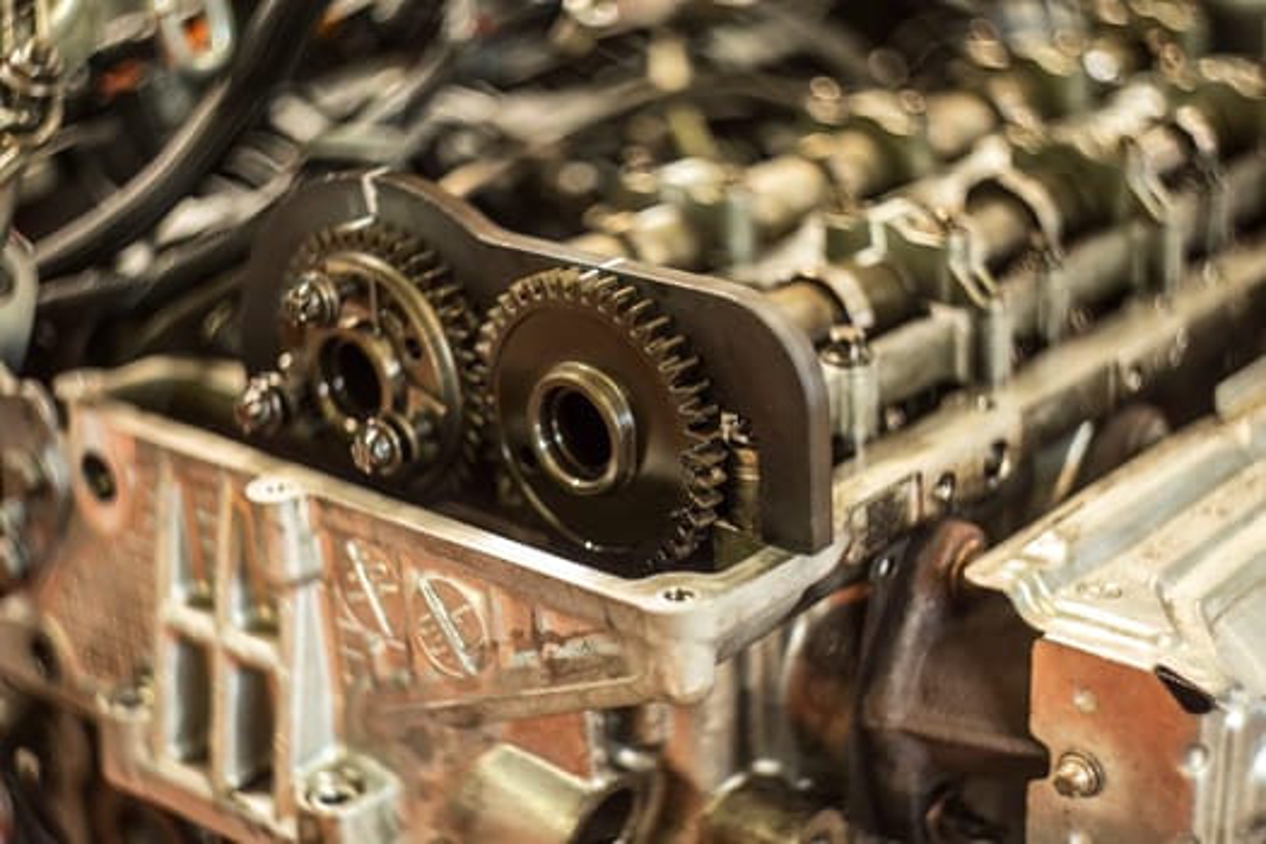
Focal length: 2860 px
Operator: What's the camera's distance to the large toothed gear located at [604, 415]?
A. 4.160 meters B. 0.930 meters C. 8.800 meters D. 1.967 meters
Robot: B
